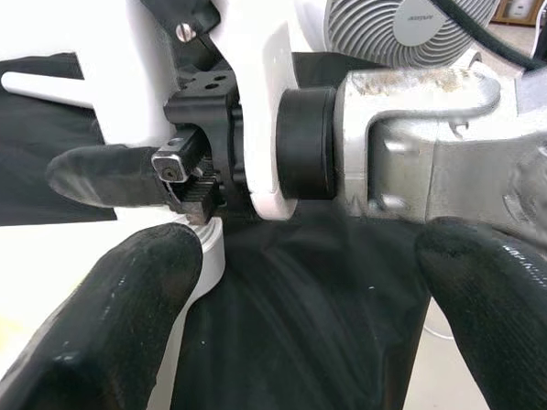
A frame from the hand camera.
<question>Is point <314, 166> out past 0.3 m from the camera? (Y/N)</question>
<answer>N</answer>
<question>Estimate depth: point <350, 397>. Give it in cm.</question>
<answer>Approximately 16.8 cm</answer>
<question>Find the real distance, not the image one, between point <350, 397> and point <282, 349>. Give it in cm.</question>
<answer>Approximately 3.9 cm</answer>
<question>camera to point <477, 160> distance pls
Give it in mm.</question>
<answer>Approximately 115 mm</answer>
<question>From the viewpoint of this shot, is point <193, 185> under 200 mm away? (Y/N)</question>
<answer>Y</answer>
